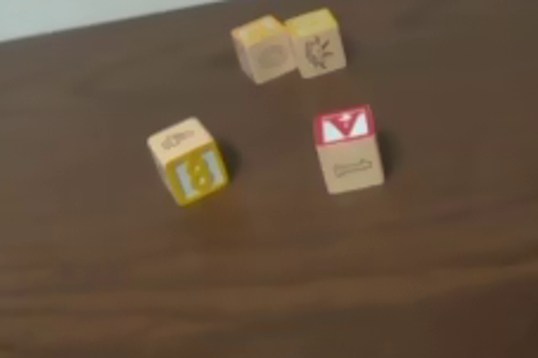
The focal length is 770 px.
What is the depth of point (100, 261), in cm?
37.9
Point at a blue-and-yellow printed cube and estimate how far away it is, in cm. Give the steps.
Pixel: (183, 148)
Opposite edges: (171, 126), (205, 194)
Size in pixels = sqrt((205 - 171)**2 + (194 - 126)**2) = 76 px
Actual size ~ 4.0 cm
Distance from the camera = focal length * actual size / size in pixels = 770 * 4.0 / 76 = 40.5 cm
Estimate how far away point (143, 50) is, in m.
0.575
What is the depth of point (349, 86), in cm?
47.1
